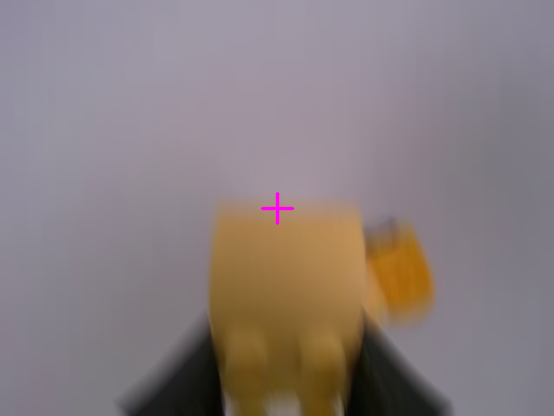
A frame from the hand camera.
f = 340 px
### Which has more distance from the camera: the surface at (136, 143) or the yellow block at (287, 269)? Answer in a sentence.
Checking the yellow block at (287, 269) against the surface at (136, 143), the farther from the camera turns out to be the surface at (136, 143).

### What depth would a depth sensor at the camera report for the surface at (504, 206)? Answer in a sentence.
The camera is separated from the surface at (504, 206) by 293 millimeters.

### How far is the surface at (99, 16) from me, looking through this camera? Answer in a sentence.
The scene depth at the surface at (99, 16) is 267 millimeters.

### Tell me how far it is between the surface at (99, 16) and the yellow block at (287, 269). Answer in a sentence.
Measured in 3D, the distance from the surface at (99, 16) to the yellow block at (287, 269) is 299 millimeters.

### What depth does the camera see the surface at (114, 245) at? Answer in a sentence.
The distance between the lens and the surface at (114, 245) is 256 millimeters.

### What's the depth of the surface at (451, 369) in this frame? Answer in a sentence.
The camera is separated from the surface at (451, 369) by 278 millimeters.

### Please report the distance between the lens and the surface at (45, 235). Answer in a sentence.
The distance between the camera and the surface at (45, 235) comes out to 251 millimeters.

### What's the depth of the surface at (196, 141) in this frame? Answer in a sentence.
The picture puts the surface at (196, 141) at a depth of 268 millimeters.

